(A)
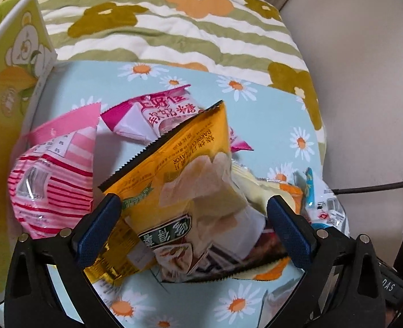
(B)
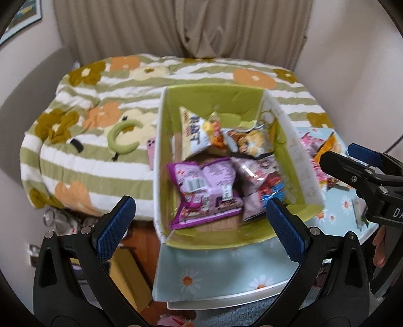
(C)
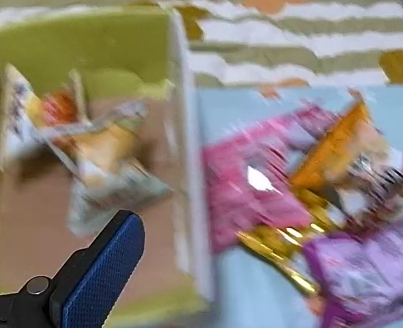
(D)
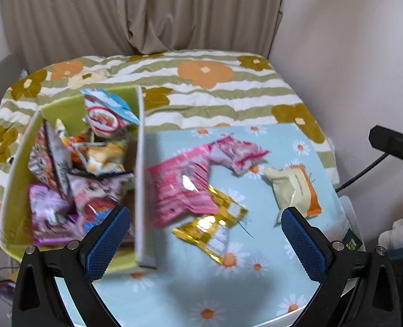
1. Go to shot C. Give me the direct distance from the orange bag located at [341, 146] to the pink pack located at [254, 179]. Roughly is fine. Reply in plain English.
Best guess: 10 centimeters.
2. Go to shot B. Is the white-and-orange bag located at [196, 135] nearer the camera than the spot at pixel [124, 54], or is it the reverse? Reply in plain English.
Going with the white-and-orange bag located at [196, 135].
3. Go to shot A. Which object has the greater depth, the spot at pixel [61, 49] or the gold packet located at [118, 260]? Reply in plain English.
The spot at pixel [61, 49] lies farther out.
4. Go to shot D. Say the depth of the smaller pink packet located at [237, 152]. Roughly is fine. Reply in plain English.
Around 33 centimeters.
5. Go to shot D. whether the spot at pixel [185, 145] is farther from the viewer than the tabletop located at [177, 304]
yes
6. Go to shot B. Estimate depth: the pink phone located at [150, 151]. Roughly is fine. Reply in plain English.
The depth is 61 centimeters.
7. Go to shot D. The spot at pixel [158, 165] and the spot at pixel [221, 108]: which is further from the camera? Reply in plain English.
The spot at pixel [221, 108], by depth.
